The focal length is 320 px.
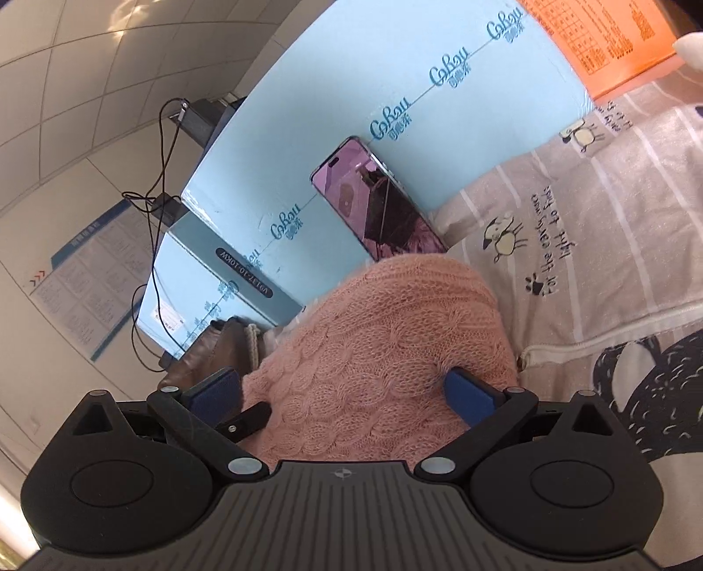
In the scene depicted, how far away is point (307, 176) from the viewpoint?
1.168 ft

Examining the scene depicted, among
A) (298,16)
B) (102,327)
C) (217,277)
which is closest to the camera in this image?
(217,277)

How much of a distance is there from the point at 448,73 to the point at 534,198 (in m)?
0.16

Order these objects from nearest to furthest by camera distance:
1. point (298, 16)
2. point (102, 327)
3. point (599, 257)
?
point (599, 257), point (102, 327), point (298, 16)

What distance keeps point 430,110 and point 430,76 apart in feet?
0.13

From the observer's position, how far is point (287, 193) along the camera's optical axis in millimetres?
372

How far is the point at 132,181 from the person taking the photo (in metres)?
2.38

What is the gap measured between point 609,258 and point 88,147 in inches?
128.61

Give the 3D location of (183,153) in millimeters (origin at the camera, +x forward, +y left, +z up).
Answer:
(2909, 1620, 1446)

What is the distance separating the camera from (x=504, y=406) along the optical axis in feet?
0.25

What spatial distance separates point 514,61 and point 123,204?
9.399 feet

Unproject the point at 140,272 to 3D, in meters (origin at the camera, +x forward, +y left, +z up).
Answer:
(2.152, 1.505, 0.149)

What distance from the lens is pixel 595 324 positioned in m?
0.13

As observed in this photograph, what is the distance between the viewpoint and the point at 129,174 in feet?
7.81

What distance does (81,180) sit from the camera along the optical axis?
2.00 meters

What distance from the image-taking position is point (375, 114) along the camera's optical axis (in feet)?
1.00

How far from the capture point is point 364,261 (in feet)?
1.31

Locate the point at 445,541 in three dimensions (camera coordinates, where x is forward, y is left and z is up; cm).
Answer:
(3.8, -1.6, -3.9)

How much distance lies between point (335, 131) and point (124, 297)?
2280mm

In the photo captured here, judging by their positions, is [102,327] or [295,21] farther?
[295,21]

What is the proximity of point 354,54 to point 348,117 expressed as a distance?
72mm

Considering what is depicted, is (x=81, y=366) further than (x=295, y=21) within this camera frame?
No

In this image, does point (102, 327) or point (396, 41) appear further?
point (102, 327)
